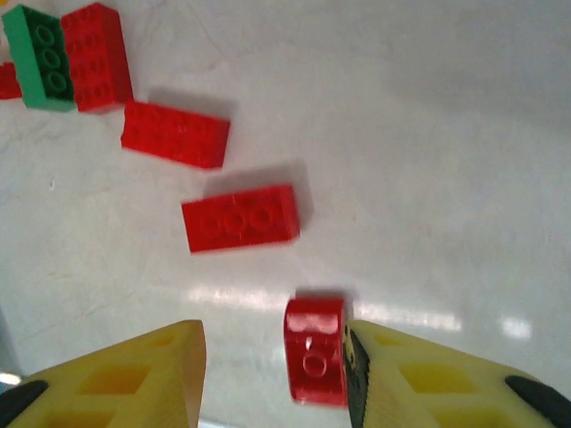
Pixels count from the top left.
Suppose a haze effect is added that grows stronger toward the top of the picture; which of the small red lego at column 257, row 216 or the green brick at column 33, row 32 looks hazier? Return JSON.
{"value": "the green brick"}

A tool is carried from the green brick at column 33, row 32 straight over to the small red lego at column 257, row 216. Does it head right or left in the picture? Return JSON.
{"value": "right"}

Which of the green brick at column 33, row 32 or the small red lego at column 257, row 216 would a right-to-left scan of the image pass over first? Return JSON.
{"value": "the small red lego"}

If the bigger red lego at column 91, row 29 were knocked straight sideways toward the farther of the photo's left and right edges, which edge would it head for, left or right? Return JSON.
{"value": "right"}

To put the bigger red lego at column 91, row 29 dead centre, is aiming the camera a bit more to the right the correct fix? Return JSON.
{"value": "no"}

